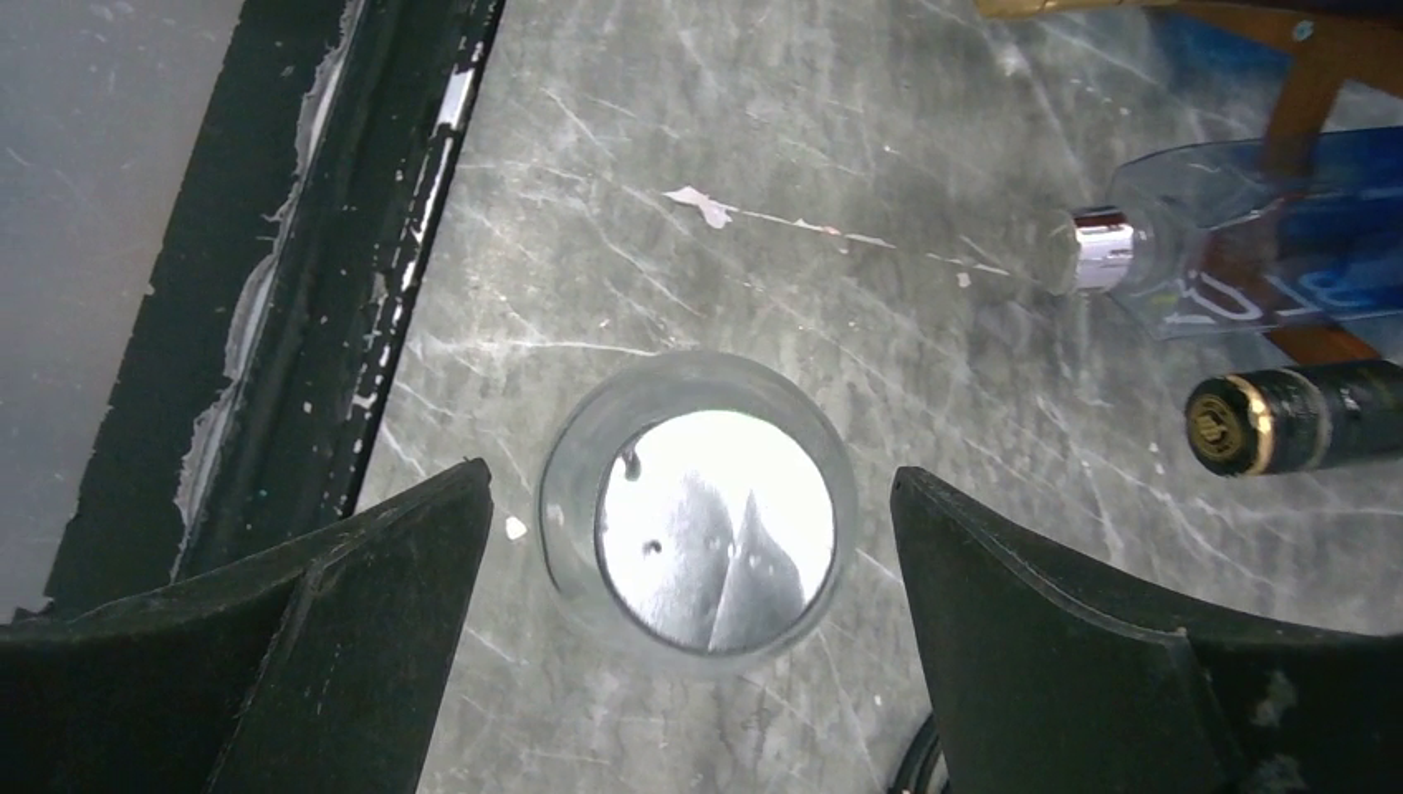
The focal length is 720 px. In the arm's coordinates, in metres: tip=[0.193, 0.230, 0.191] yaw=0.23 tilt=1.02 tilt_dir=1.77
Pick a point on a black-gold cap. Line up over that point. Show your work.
Black-gold cap: pixel (1292, 420)
Spot straight below the gripper: (686, 483)
Gap right in the picture ≈ 0.157 m
Gap up in the picture ≈ 0.018 m
Picture right, in the arm's axes = (cos(yaw), sin(yaw)) = (cos(0.23), sin(0.23)) = (0.974, 0.228)
Picture up, in the arm's axes = (-sin(yaw), cos(yaw)) = (-0.228, 0.974)
Move = gap right · picture right + gap up · picture up = 0.157 · (0.974, 0.228) + 0.018 · (-0.228, 0.974) = (0.149, 0.053) m
New position = tip + move = (0.193, 0.230) + (0.149, 0.053) = (0.342, 0.283) m
Length of the move = √(0.149² + 0.053²) = 0.158 m
Lined up to begin with (within 0.02 m)? 0.158 ≥ 0.02, so no
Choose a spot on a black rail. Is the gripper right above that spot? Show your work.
Black rail: pixel (381, 217)
Spot straight below the gripper: (686, 483)
Gap right in the picture ≈ -0.148 m
Gap up in the picture ≈ 0.131 m
Picture right, in the arm's axes = (cos(yaw), sin(yaw)) = (cos(0.23), sin(0.23)) = (0.974, 0.228)
Picture up, in the arm's axes = (-sin(yaw), cos(yaw)) = (-0.228, 0.974)
Move = gap right · picture right + gap up · picture up = -0.148 · (0.974, 0.228) + 0.131 · (-0.228, 0.974) = (-0.174, 0.094) m
New position = tip + move = (0.193, 0.230) + (-0.174, 0.094) = (0.019, 0.324) m
Length of the move = √((-0.174)² + 0.094²) = 0.198 m
Lined up (within 0.02 m)? 0.198 ≥ 0.02, so no
